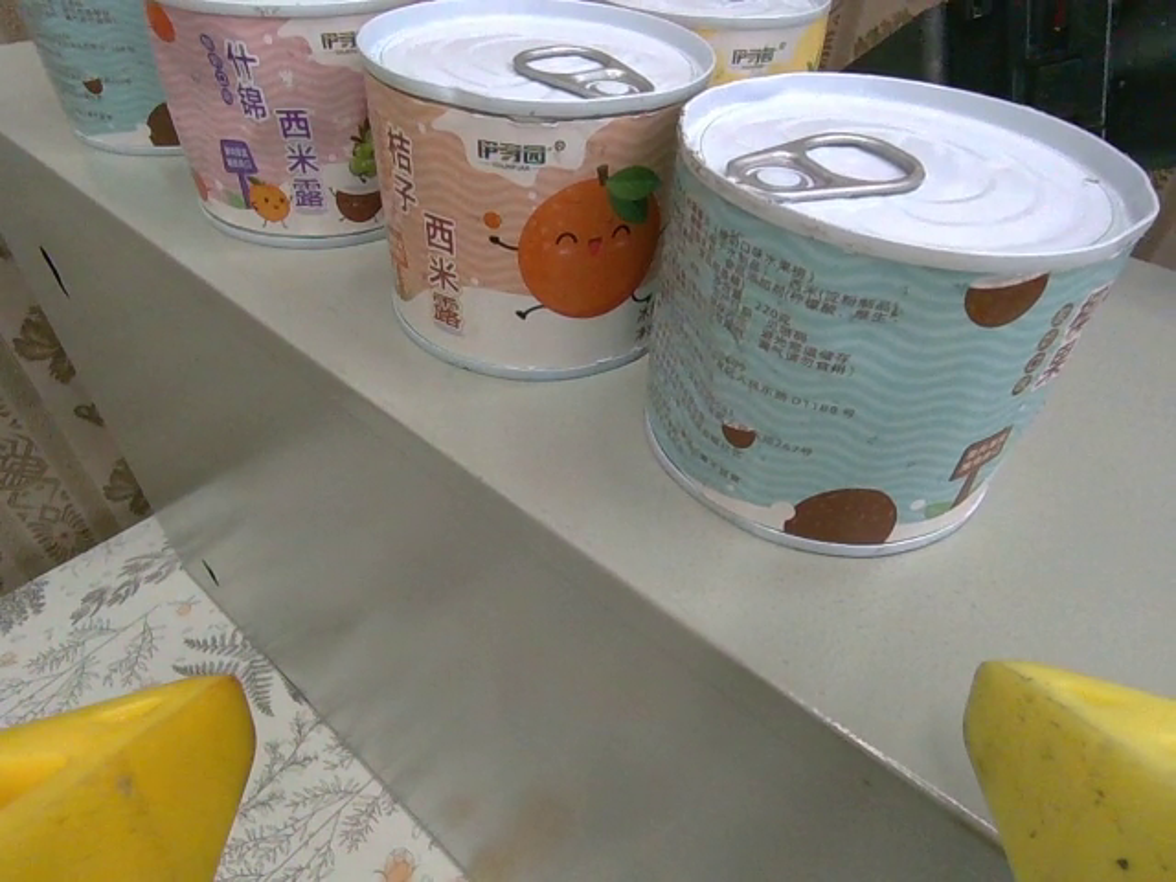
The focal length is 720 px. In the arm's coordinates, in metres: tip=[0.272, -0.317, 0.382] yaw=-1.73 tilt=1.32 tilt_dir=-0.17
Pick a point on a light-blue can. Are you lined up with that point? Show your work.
Light-blue can: at (92, 41)
Where the gripper would land if it went straight down: (601, 759)
Error right in the image ~ -0.158 m
Error up in the image ~ 0.196 m
Image right, in the arm's axes = (cos(yaw), sin(yaw)) = (cos(-1.73), sin(-1.73)) = (-0.159, -0.987)
Image up, in the arm's axes = (-sin(yaw), cos(yaw)) = (0.987, -0.159)
Move = error right * image right + error up * image up = -0.158 * (-0.159, -0.987) + 0.196 * (0.987, -0.159) = (0.219, 0.125) m
Goal = tip + move = (0.272, -0.317) + (0.219, 0.125) = (0.491, -0.192) m
Length of the move = sqrt(0.219**2 + 0.125**2) = 0.252 m
Lined up (within 0.02 m)? 0.252 >= 0.02, so no
